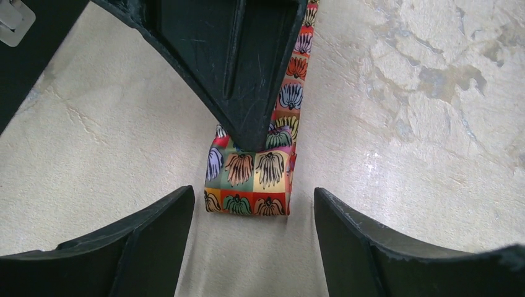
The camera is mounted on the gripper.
Say how far the tool tip is from the long multicoloured floral fabric necktie.
(a) 3.4 cm (b) 6.4 cm (c) 1.8 cm
=> (c)
